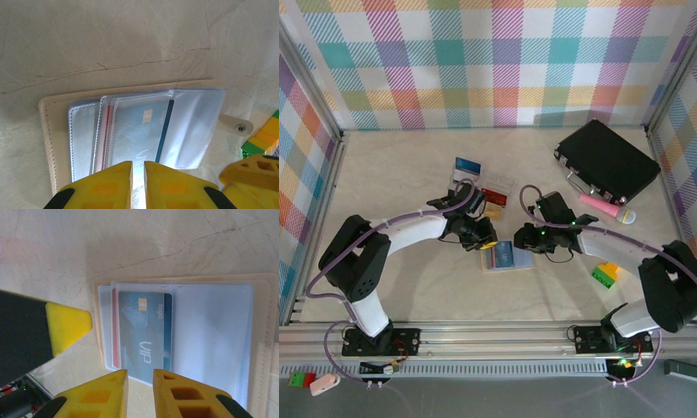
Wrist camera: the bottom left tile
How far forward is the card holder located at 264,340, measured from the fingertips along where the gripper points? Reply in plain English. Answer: It's 0.8 inches.
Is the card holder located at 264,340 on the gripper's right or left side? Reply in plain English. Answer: Easy: right.
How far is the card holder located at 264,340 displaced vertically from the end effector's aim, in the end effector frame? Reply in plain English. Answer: The card holder located at 264,340 is 0.4 inches up.
